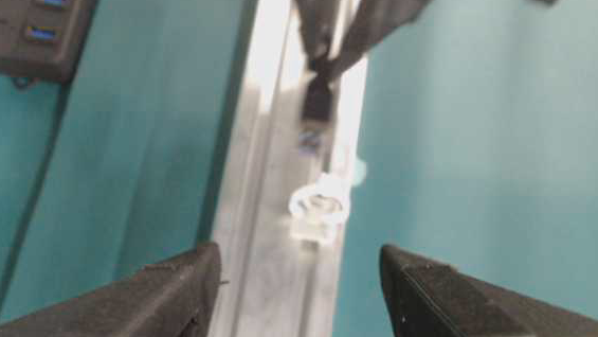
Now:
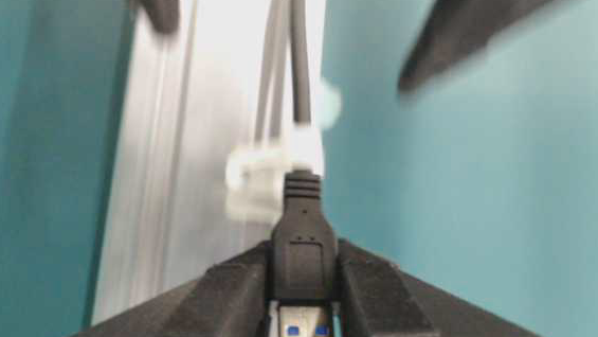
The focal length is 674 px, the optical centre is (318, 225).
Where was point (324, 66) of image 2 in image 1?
[358, 147]
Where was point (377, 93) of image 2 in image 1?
[393, 165]
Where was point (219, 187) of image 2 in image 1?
[286, 218]
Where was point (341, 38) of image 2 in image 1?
[371, 126]
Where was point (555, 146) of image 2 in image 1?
[515, 211]
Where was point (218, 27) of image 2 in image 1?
[290, 113]
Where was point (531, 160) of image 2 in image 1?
[498, 219]
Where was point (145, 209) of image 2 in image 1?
[237, 227]
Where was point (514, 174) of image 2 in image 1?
[485, 228]
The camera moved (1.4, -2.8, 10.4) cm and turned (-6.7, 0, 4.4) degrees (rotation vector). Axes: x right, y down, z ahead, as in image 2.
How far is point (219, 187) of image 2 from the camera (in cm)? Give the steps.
Same point in image 1: (286, 218)
Lens distortion: small
Without the rotation = (286, 218) rotated by (6.7, 0, -4.4) degrees = (282, 141)
Parallax in x = 282 − 219 = 63 px
Pixels from centre = 282 − 318 = -36 px
Depth = (focal length × move right − pixels from centre × move ahead) ÷ parallax = (674 × 1.4 − (-36) × 10.4) ÷ 63 = (943.6 − (-374.4)) ÷ 63 = 1318 ÷ 63 = 20.9 cm
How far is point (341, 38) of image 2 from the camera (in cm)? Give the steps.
Same point in image 1: (371, 126)
Lens distortion: small
Without the rotation = (371, 126) rotated by (6.7, 0, -4.4) degrees = (361, 40)
Parallax in x = 361 − 341 = 20 px
Pixels from centre = 361 − 318 = 43 px
Depth = (focal length × move right − pixels from centre × move ahead) ÷ parallax = (674 × 1.4 − 43 × 10.4) ÷ 20 = (943.6 − 447.2) ÷ 20 = 496.4 ÷ 20 = 24.8 cm
